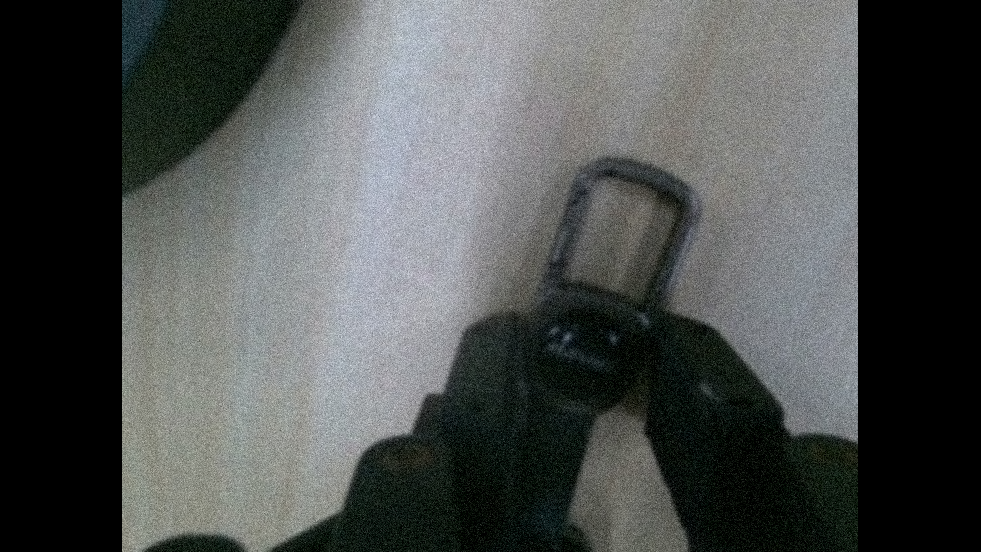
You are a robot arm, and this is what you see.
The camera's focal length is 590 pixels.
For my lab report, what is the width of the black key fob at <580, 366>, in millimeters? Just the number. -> 21
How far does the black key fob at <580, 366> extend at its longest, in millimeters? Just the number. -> 42
